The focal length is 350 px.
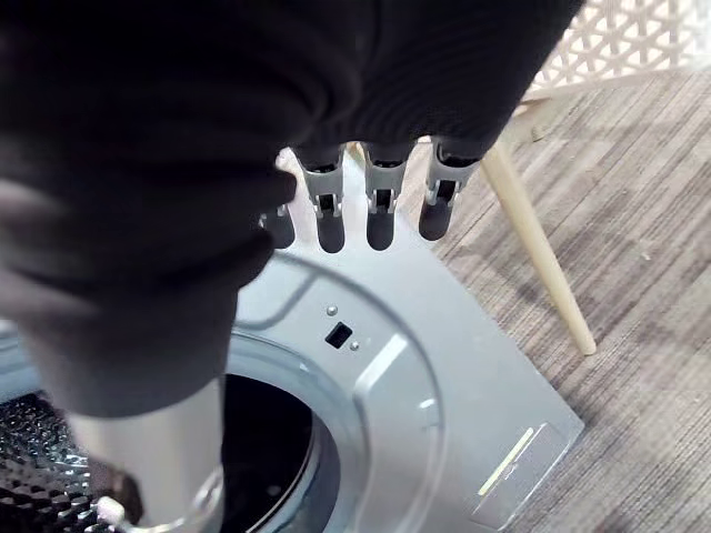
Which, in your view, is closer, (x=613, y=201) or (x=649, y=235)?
(x=649, y=235)

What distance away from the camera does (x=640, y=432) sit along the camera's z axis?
0.441m

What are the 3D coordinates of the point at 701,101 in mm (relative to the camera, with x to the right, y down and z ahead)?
(686, -346, 649)

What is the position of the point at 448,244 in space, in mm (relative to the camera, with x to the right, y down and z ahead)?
(278, -100, 894)

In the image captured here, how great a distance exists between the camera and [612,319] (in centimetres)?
53.8

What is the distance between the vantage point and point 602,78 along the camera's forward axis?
21.3 cm

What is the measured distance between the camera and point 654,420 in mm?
438

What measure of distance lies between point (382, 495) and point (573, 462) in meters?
0.313

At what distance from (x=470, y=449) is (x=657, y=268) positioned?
17.66 inches

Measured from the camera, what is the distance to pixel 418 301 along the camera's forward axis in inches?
10.45

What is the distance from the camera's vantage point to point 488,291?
72.6cm

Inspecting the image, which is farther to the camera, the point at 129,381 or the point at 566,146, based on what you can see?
the point at 566,146

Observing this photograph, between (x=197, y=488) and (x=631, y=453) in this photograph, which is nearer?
(x=197, y=488)

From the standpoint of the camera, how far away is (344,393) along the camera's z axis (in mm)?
266

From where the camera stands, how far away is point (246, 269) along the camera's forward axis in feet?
0.219

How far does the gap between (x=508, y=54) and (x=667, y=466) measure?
0.555m

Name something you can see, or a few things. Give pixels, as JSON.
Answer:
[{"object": "pale wooden leg", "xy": [539, 251]}]

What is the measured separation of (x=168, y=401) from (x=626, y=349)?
624 millimetres
